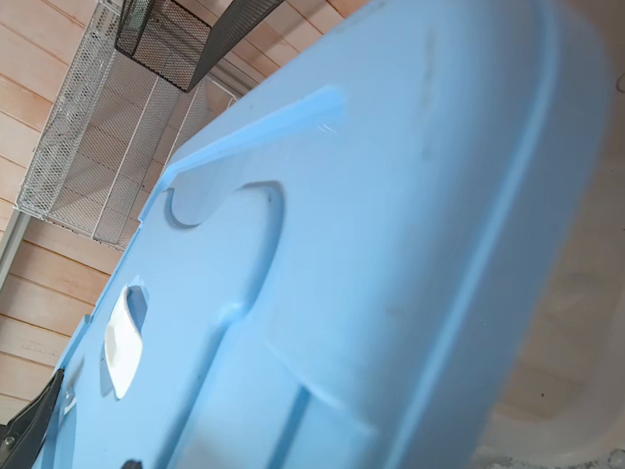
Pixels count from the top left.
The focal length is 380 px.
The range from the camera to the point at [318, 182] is 3.1 in.
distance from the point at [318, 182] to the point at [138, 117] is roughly 25.7 in
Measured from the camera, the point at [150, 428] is 3.8 in away.
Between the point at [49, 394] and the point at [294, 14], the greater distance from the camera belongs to the point at [294, 14].
